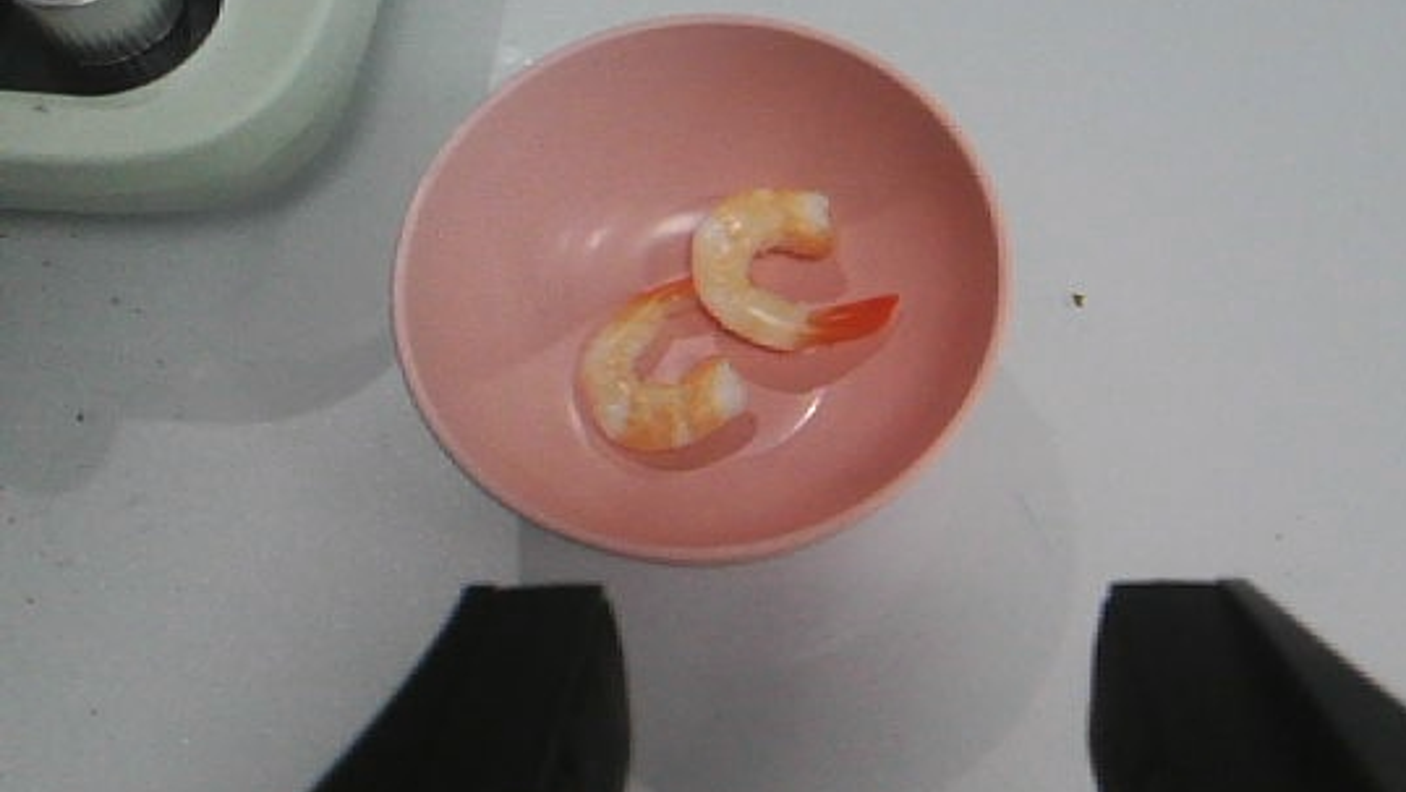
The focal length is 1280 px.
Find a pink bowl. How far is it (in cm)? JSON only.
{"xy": [560, 205], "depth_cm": 31.6}
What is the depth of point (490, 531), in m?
0.32
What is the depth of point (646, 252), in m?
0.33
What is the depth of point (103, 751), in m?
0.29
